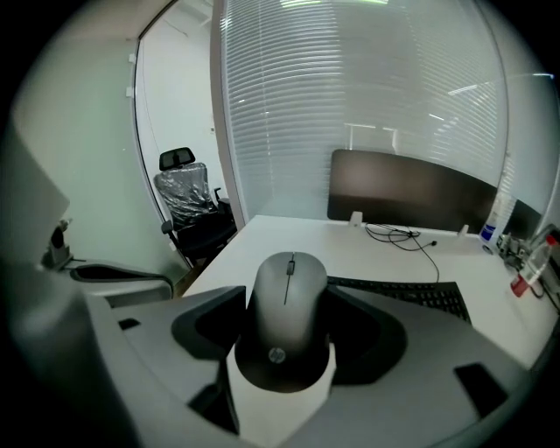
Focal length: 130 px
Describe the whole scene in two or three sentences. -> A wide-angle view shows a white desk with a keyboard, a cable, a dark panel like a monitor and some bottles on the right. A computer mouse sits between the gripper's fingers in the foreground. Behind the desk are glass partitions with blinds, and an office chair with plastic wrapping on its back stands to the left.
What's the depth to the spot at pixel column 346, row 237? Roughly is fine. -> Close to 40 cm.
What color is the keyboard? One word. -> Black
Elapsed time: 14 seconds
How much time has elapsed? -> 14 seconds have elapsed.
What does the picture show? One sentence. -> A gripper is at a computer mouse above a white desk in an office with glass partitions.
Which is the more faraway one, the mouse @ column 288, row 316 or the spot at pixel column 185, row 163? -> The spot at pixel column 185, row 163 is further away.
